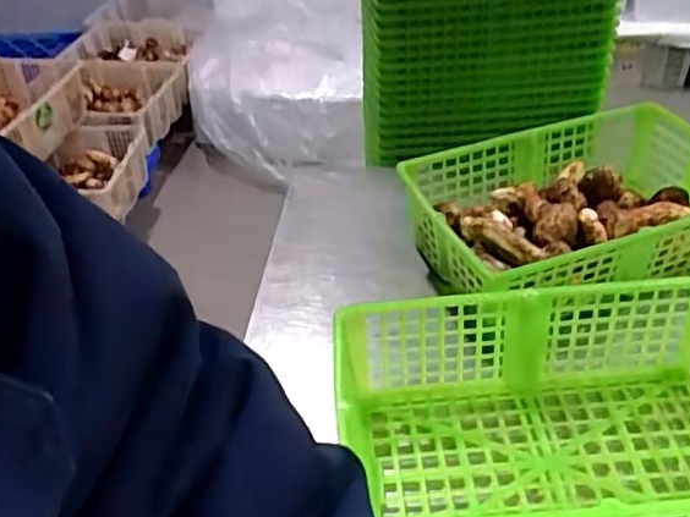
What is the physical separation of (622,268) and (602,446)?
7.44 inches

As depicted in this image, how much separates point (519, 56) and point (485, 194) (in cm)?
28.7

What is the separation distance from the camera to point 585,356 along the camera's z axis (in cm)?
68.1

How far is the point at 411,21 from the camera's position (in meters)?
1.040

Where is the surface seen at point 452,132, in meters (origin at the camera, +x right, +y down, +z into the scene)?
(0.170, -0.200, 1.160)

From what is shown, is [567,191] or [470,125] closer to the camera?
[567,191]

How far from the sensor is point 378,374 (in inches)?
27.09

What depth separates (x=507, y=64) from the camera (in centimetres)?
107.4

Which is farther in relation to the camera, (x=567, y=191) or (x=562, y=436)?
(x=567, y=191)

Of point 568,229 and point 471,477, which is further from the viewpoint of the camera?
point 568,229

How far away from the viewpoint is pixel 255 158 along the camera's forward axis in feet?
9.202

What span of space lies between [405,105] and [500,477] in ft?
2.190

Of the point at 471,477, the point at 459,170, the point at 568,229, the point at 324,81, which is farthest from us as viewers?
the point at 324,81

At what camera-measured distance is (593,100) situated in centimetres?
111.9

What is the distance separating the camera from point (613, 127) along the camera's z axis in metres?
0.934

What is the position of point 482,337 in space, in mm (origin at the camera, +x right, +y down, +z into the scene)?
(126, 73, 669)

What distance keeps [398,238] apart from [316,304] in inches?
5.50

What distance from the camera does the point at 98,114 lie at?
7.697ft

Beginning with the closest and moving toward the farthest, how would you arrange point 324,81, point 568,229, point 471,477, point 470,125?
point 471,477
point 568,229
point 470,125
point 324,81

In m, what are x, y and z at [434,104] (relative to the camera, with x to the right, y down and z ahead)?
(0.139, -0.237, 1.126)

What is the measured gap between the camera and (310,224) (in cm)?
100.4

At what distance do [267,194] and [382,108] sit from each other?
1.742 m

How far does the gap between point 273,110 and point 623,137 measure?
190.5 cm
